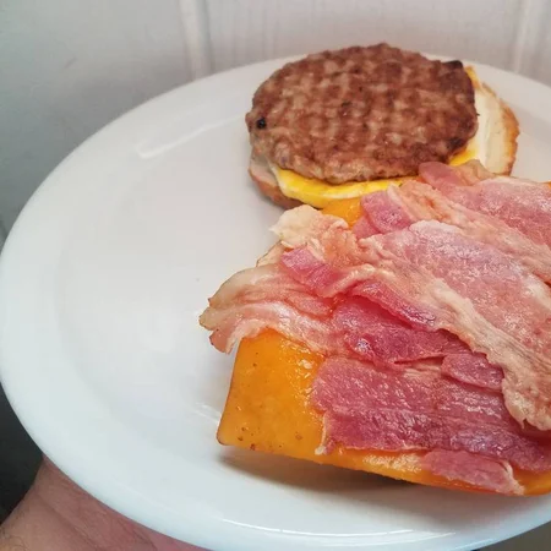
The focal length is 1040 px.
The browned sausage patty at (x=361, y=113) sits 40.0 centimeters from the camera.
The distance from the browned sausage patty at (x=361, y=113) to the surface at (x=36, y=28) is 14.1 centimeters.
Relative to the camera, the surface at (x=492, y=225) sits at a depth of 33.6 centimeters.
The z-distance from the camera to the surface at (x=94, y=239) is 37.8 centimeters.
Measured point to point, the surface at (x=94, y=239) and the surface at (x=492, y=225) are 14.6 centimeters apart.
